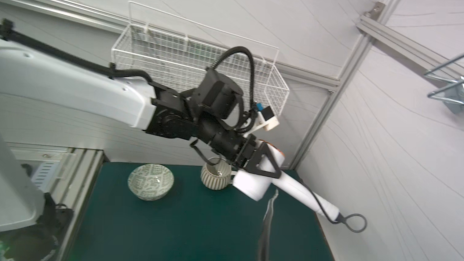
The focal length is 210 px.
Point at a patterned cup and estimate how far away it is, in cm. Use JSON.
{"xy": [216, 174], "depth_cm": 73.9}
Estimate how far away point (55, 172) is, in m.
0.598
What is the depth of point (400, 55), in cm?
54.7
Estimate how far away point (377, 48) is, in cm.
61.2
